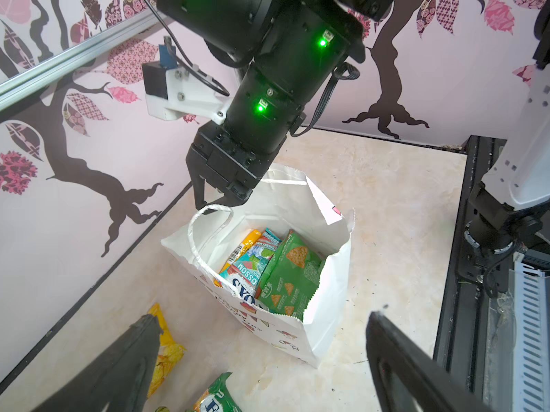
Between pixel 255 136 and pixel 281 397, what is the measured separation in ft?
1.344

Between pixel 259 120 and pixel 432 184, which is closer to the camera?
pixel 259 120

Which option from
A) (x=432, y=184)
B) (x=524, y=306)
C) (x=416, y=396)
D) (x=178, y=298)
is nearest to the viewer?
(x=416, y=396)

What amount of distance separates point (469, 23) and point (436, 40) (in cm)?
5.8

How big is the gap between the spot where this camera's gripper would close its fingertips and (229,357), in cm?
42.0

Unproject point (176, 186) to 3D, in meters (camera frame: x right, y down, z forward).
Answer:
(-0.341, -0.065, 0.770)

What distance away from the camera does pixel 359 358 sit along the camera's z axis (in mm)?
414

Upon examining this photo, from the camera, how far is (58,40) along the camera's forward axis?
42.1cm

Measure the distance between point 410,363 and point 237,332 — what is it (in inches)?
18.06

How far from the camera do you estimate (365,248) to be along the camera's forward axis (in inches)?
20.74

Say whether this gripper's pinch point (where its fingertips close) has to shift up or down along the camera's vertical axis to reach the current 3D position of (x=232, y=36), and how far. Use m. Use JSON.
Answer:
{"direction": "up", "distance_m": 0.150}

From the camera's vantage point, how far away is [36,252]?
49.1 centimetres

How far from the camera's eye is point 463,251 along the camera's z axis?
47.8 centimetres

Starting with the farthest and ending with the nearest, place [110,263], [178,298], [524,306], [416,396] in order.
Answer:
[110,263]
[178,298]
[524,306]
[416,396]

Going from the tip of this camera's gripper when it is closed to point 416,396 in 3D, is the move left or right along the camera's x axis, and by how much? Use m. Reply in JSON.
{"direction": "right", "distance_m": 0.044}

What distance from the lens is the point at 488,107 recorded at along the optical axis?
0.604 m

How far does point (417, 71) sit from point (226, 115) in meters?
0.638

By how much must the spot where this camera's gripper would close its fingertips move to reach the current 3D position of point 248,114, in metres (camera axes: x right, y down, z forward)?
(-0.015, -0.118, 0.092)

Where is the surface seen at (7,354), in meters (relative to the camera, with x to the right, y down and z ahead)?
(-0.607, 0.315, 0.493)

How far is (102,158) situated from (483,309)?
2.807ft

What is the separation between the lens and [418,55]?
59.1 cm

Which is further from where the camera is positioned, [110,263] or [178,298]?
[110,263]

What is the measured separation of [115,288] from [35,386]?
0.703 ft

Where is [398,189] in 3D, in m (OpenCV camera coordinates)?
(0.310, -0.040, 0.605)

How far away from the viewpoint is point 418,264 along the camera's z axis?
0.489 m

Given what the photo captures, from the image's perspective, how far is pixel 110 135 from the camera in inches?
22.04

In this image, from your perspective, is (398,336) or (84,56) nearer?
(398,336)
